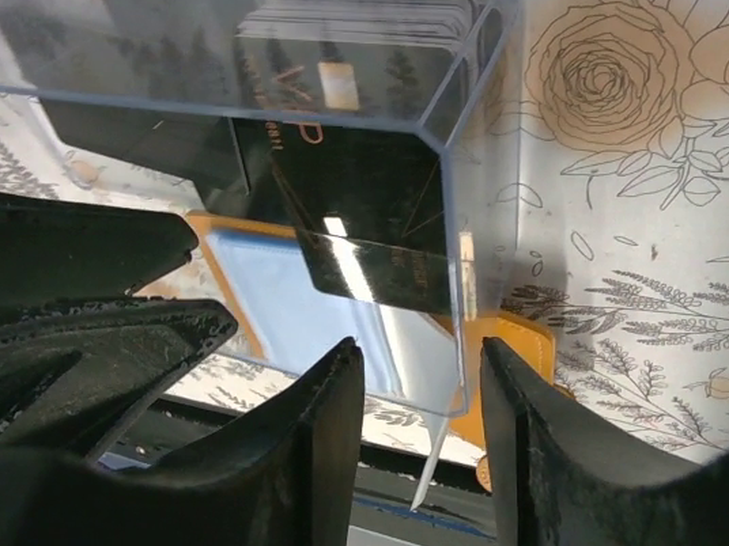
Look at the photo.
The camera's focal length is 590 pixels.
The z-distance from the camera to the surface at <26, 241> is 15.6 centimetres.
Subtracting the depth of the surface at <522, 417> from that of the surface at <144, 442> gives 44.0 centimetres.
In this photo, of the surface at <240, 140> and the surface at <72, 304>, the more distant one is the surface at <240, 140>.
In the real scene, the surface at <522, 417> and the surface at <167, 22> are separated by 15.2 centimetres, point to point.
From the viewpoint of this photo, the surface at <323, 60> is 13.6 centimetres away.
